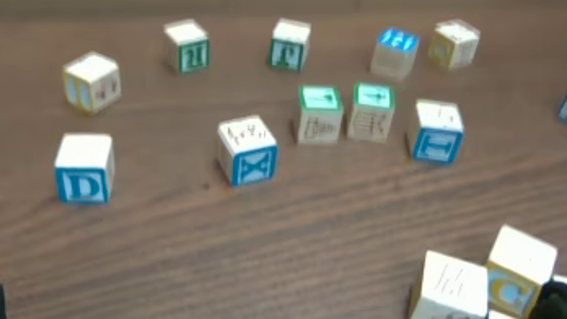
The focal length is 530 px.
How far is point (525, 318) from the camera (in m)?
0.277
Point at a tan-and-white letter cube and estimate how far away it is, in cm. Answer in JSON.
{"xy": [523, 256], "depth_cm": 27.4}
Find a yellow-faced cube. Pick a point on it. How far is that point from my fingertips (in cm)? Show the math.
Where the fingertips would meet: pixel (242, 312), depth ≈ 9.5 cm
Yellow-faced cube: pixel (92, 83), depth ≈ 38.2 cm
Forward = object depth - fingertip depth = 38.2 - 9.5 = 28.7 cm
Right of the fingertips ≈ -11.2 cm
Down from the fingertips ≈ -6.4 cm
Distance = √(forward² + right² + down²) = √(28.7² + (-11.2)² + (-6.4)²) = 31.5 cm
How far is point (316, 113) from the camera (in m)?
0.372
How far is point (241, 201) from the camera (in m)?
0.334
